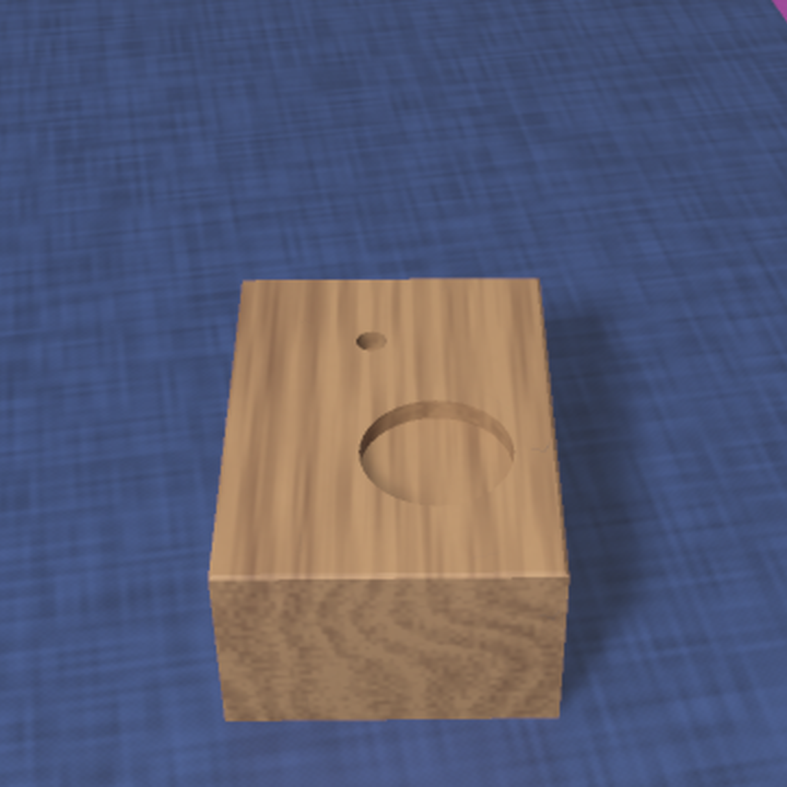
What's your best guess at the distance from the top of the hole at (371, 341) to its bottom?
0.3 centimetres
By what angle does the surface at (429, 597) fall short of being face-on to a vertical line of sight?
90 degrees
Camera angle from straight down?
49 degrees
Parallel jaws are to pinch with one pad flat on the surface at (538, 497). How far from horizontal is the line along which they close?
90 degrees
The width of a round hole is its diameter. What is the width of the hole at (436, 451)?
2.1 centimetres
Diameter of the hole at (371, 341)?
0.4 centimetres
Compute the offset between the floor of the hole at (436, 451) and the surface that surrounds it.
0.3 centimetres
